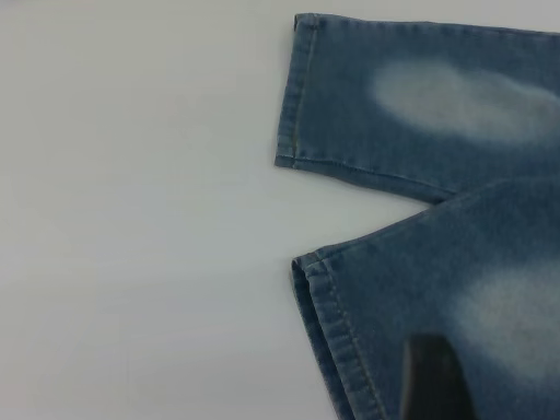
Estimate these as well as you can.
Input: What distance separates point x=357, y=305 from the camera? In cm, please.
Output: 47.2 centimetres
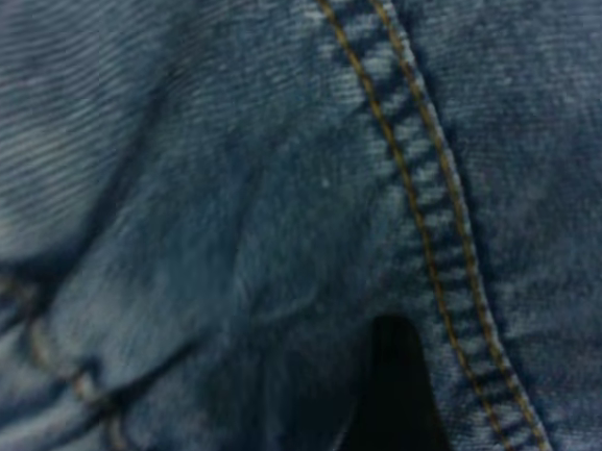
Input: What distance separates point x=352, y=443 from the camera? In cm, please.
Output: 8.4 centimetres
